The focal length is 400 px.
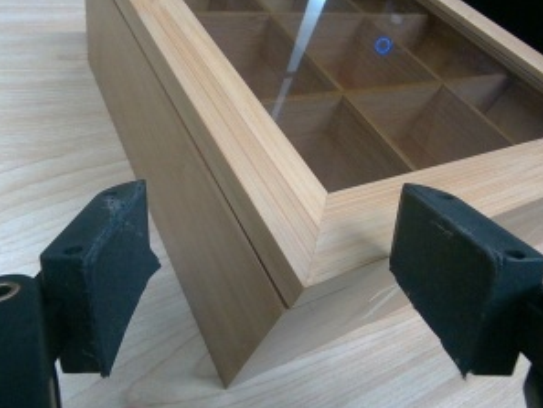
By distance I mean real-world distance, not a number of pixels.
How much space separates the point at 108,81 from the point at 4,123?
0.062m

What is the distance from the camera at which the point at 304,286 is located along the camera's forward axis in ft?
0.277

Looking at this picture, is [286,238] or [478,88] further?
[478,88]

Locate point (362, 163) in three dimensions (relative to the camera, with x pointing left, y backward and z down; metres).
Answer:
(-0.039, -0.176, -0.017)

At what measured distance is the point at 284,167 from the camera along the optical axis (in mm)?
104

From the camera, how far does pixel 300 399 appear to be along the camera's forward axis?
0.164 metres

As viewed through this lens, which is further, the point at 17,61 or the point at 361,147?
the point at 17,61

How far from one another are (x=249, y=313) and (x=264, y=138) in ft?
0.160

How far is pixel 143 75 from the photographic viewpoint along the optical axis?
0.165 metres

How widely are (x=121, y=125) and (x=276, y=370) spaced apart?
0.150 meters

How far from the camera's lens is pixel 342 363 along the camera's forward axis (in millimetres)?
179

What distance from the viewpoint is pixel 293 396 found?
0.164m

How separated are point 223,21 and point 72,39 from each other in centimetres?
14.0

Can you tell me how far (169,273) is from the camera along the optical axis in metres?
0.181

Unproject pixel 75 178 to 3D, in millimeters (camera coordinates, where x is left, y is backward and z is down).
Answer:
(102, -198, -13)

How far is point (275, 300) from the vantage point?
3.70 inches

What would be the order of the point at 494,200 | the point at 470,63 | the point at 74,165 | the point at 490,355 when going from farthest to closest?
the point at 470,63 → the point at 74,165 → the point at 494,200 → the point at 490,355

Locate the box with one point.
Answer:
(361, 97)
